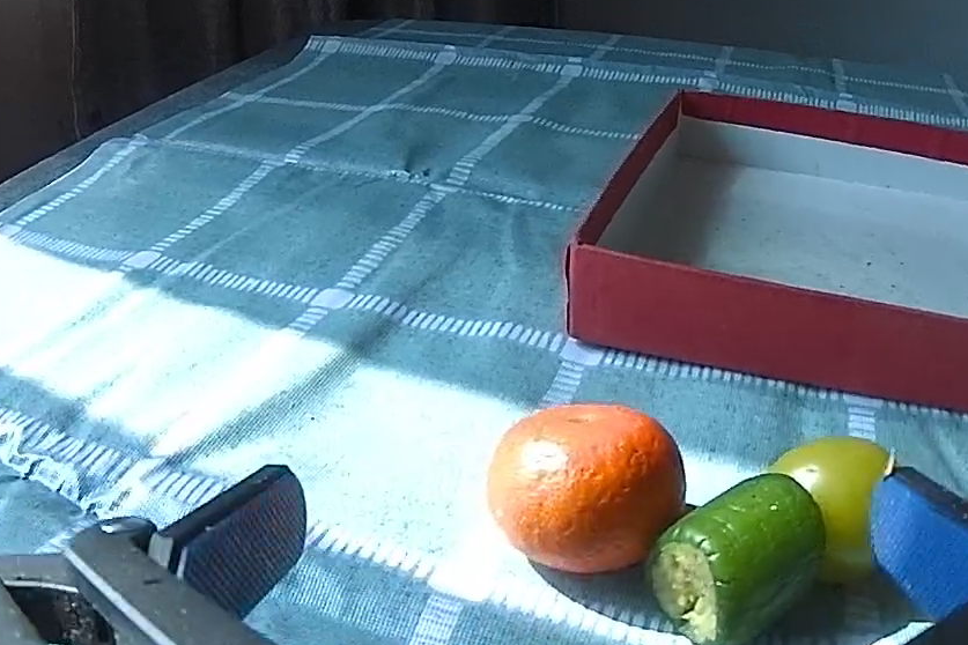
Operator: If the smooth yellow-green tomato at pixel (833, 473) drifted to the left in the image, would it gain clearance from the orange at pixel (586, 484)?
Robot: no
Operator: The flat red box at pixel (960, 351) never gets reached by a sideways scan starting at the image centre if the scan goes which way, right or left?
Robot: left
